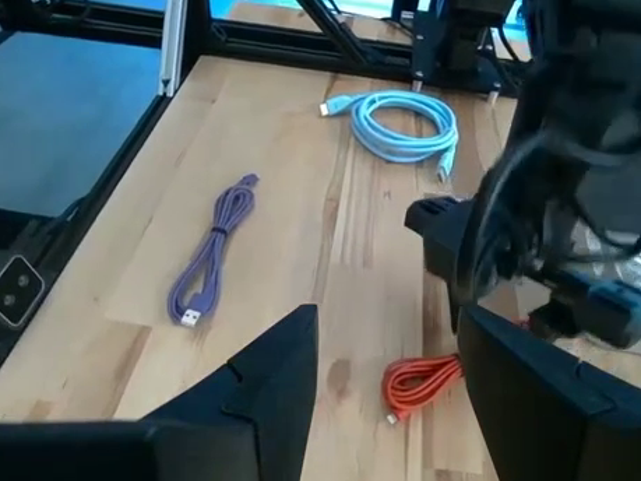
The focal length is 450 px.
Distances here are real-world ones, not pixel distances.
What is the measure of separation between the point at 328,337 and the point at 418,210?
4.97 inches

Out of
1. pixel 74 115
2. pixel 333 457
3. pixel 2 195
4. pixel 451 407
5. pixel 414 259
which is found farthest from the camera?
pixel 74 115

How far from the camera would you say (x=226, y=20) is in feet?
2.206

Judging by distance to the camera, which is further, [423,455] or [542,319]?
[423,455]

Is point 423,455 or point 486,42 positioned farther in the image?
point 486,42

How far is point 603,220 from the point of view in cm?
19.8

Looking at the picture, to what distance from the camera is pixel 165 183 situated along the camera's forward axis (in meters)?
0.480

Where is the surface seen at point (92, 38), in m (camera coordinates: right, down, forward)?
(-0.322, -0.286, 0.664)

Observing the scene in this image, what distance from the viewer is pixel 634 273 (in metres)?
0.362

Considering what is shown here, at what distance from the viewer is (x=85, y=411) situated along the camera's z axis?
1.079ft

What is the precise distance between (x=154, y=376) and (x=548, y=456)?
0.330 m

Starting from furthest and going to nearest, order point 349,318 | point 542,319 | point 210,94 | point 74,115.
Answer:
point 74,115, point 210,94, point 349,318, point 542,319

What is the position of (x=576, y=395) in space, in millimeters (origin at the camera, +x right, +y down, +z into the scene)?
(36, 22, 60)

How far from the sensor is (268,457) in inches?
2.54

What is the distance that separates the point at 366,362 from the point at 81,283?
25.0cm

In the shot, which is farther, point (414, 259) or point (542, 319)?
point (414, 259)

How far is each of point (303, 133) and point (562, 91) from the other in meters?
0.362

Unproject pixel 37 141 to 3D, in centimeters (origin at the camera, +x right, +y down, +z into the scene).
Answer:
(-107.9, -37.6, 179.9)

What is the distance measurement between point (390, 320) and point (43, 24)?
25.28 inches

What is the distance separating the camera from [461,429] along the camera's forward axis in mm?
326

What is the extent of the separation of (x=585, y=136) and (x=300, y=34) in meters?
0.552

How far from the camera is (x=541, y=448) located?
0.219ft

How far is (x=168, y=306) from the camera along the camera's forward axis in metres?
0.384
